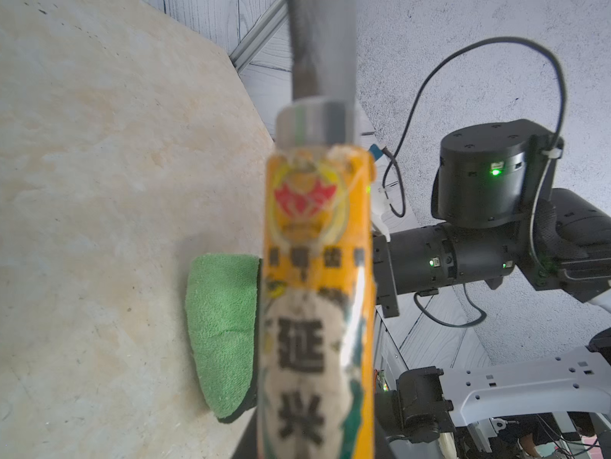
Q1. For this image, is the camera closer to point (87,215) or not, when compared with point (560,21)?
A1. Yes

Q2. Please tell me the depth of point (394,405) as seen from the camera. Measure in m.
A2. 0.355 m

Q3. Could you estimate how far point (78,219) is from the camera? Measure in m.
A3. 0.219 m

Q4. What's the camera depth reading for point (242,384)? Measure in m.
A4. 0.219 m

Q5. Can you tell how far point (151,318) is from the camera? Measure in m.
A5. 0.232 m

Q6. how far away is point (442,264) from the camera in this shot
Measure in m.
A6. 0.216 m

